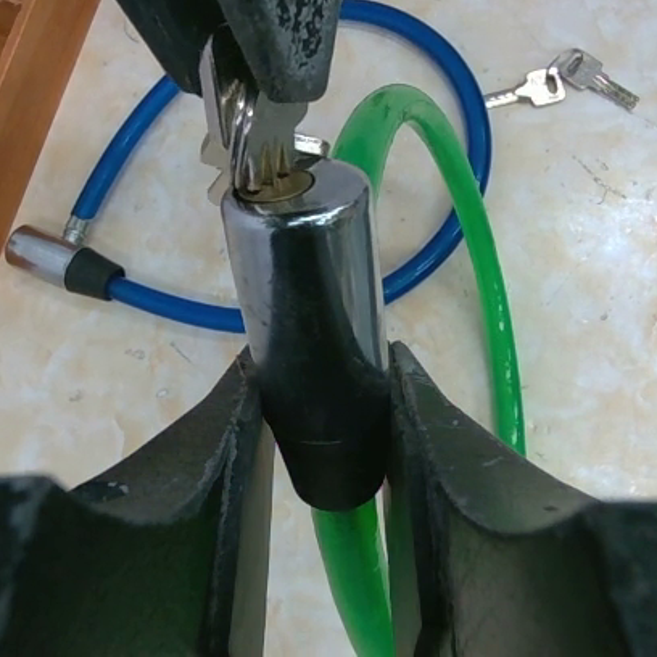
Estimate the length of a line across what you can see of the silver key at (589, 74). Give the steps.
Physical size ≈ 4.4 cm
Edges: (558, 58), (638, 99)
Size in the image = sqrt((638 - 558)^2 + (99 - 58)^2) = 90 px
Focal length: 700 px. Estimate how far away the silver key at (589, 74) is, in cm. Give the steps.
Depth = focal length * physical size / size in the image = 700 * 4.4 / 90 = 34.2 cm
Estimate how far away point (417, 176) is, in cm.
35.4
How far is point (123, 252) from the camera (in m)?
0.37
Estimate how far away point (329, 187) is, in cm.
9.6
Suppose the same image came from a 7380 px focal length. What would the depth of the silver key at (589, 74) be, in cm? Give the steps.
Depth = focal length * physical size / size in the image = 7380 * 4.4 / 90 = 360.8 cm
